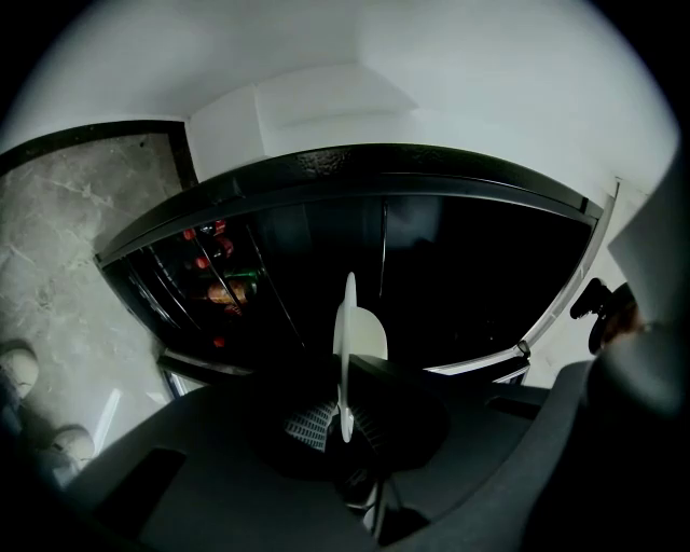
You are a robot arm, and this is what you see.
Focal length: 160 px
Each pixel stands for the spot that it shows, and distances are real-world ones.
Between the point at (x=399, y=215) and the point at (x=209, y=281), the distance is 507 mm.
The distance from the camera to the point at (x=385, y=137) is 423 mm.
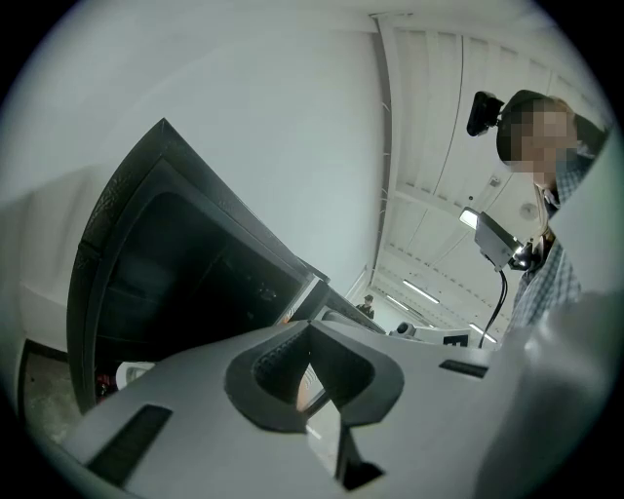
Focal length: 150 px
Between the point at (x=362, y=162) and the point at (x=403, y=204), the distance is 1432 mm.
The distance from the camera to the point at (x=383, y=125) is 1316 mm.
